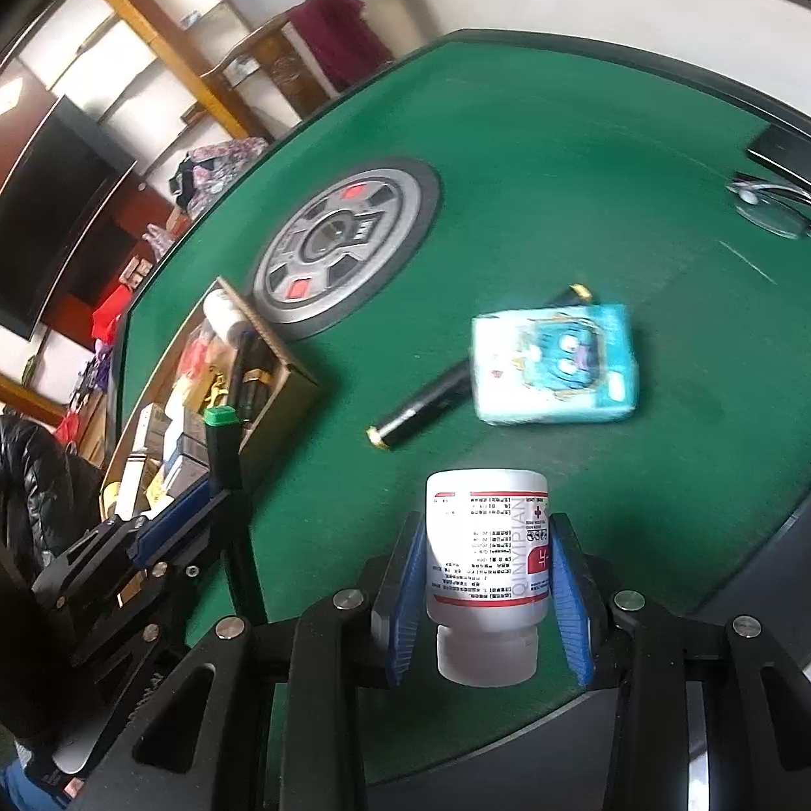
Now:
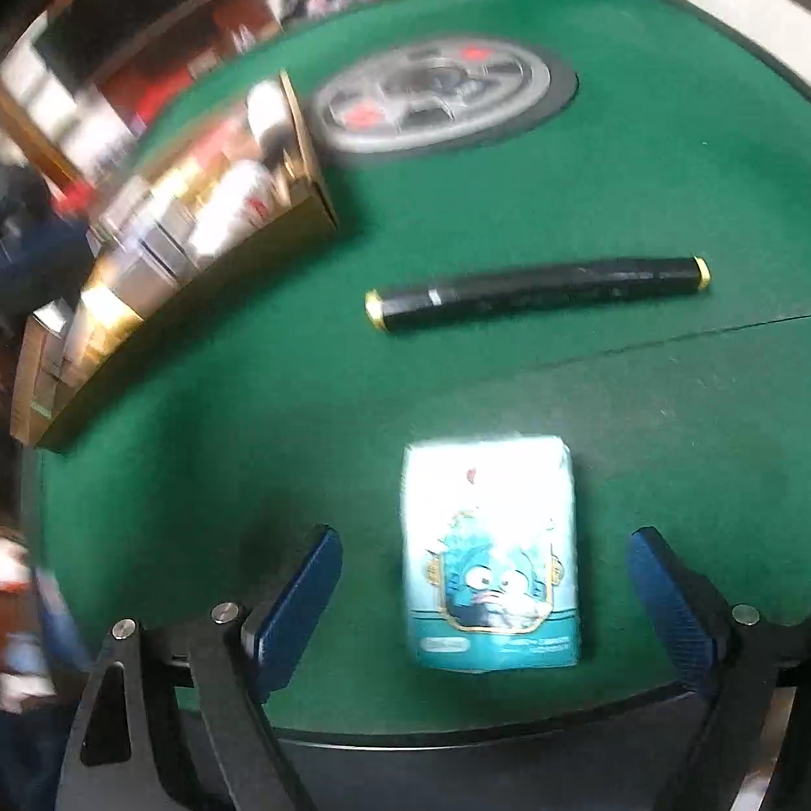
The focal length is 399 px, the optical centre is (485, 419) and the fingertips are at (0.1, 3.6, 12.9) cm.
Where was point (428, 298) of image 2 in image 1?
[406, 414]
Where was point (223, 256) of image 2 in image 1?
[246, 445]
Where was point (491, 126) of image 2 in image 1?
[392, 254]
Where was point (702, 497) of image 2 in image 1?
[656, 450]
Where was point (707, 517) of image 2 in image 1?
[669, 460]
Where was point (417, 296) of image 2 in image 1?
[399, 416]
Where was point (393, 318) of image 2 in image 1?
[388, 436]
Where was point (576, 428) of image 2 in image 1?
[543, 452]
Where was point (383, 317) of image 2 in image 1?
[381, 439]
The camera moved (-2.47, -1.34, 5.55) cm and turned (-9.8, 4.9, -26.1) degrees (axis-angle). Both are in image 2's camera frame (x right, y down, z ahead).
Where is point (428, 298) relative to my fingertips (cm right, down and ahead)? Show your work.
In image 1: (406, 414)
Lens distortion: small
Without the rotation = (406, 414) rotated by (9.8, -4.9, 26.1) degrees = (395, 302)
Parallax in x = 395 - 428 = -33 px
Pixels from centre = 395 - 485 = -90 px
Depth = (focal length * move right - pixels from centre * move ahead) / parallax = (399 * (-2.47) - (-90) * 5.55) / (-33) = (-985.53 - (-499.5)) / (-33) = -486.03 / (-33) = 14.7 cm
Right of the camera: about -2.2 cm
Down from the camera: about -4.6 cm
From the fingertips = (right, down, depth) - fingertips = (-2.2, -4.6, 14.7) - (0.1, 3.6, 12.9) = (-2.3, -8.2, 1.8) cm
Between the fingers? no
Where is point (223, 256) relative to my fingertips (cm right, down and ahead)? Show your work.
In image 1: (246, 445)
Lens distortion: too large to triangulate
Depth: about 16.0 cm
Right of the camera: about -13.4 cm
Down from the camera: about -8.3 cm
From the fingertips = (right, down, depth) - fingertips = (-13.4, -8.3, 16.0) - (0.1, 3.6, 12.9) = (-13.5, -11.9, 3.1) cm
Between the fingers? no
